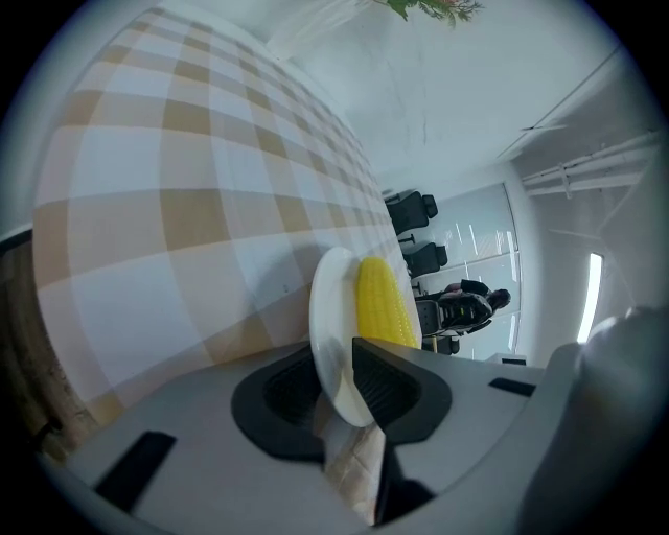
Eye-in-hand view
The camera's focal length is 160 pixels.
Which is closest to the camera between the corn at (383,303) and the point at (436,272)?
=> The corn at (383,303).
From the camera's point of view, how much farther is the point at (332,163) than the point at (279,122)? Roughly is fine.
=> 9 centimetres.
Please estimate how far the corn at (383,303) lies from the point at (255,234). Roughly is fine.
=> 12 centimetres.
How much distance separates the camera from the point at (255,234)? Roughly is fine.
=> 8 centimetres.
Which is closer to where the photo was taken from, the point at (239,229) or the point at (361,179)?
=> The point at (239,229).
